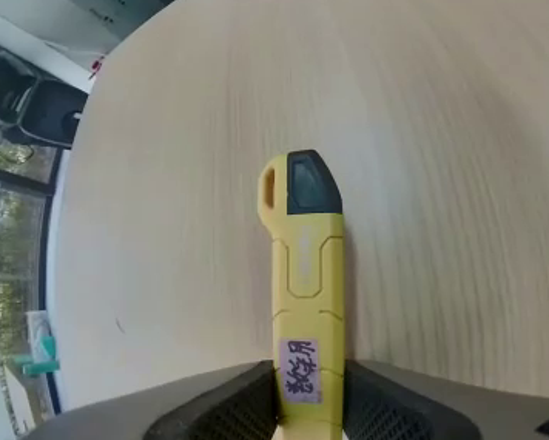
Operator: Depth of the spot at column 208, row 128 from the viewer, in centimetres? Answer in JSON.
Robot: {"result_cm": 20.9}
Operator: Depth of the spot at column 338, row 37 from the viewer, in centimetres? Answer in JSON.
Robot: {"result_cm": 18.1}
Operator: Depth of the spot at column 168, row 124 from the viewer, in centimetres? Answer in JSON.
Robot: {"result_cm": 23.6}
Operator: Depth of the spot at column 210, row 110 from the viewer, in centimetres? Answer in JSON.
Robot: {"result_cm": 21.4}
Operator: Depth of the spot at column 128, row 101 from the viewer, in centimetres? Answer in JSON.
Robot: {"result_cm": 29.0}
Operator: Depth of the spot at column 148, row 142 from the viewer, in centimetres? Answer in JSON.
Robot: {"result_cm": 24.4}
